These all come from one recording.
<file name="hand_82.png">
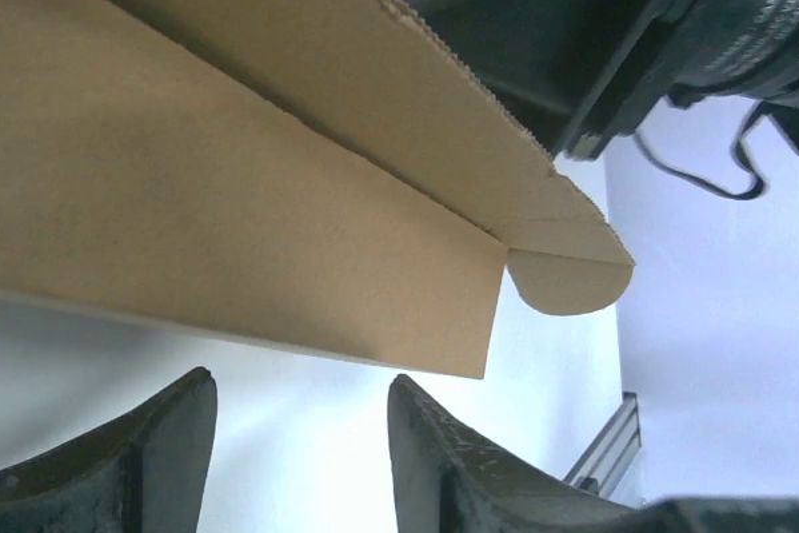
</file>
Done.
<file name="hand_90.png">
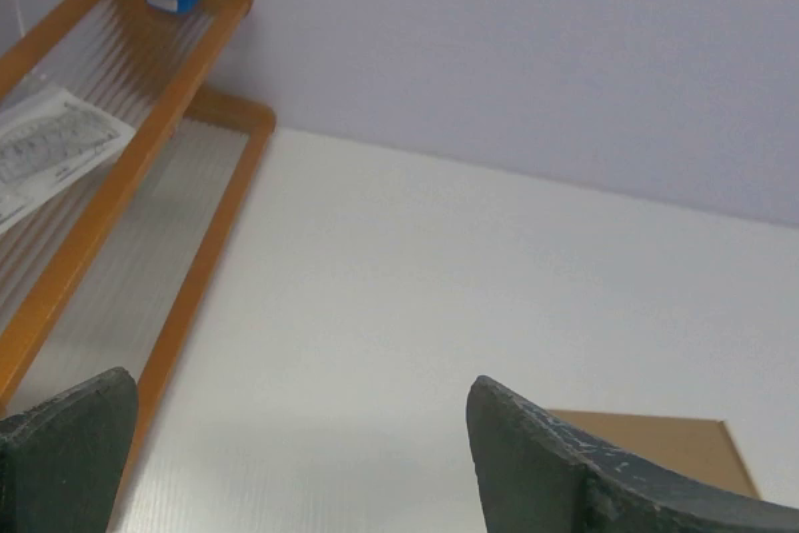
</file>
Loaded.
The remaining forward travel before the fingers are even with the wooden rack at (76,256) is 0.156 metres.
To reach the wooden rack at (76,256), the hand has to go left.
